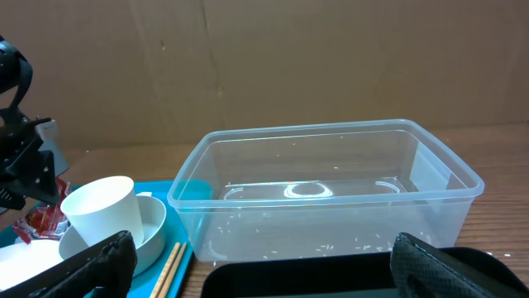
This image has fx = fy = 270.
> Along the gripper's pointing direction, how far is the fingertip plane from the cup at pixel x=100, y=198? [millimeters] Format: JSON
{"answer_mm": 200}
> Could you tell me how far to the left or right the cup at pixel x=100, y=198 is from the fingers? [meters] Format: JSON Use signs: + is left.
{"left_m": 0.201}
